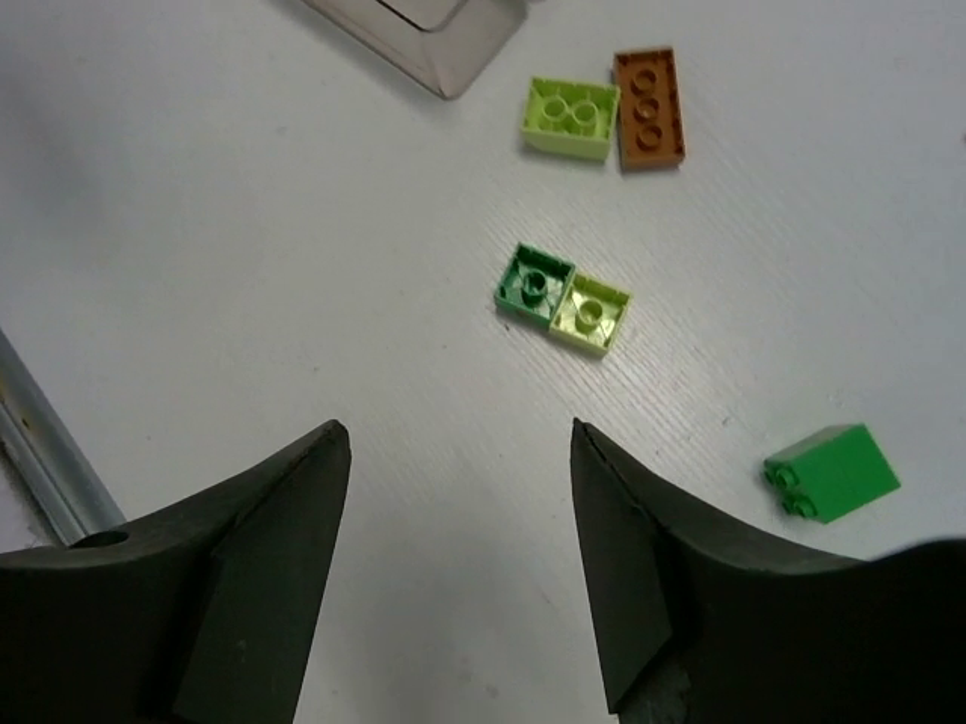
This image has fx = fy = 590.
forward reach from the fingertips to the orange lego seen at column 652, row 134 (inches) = 9
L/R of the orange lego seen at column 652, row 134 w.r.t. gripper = right
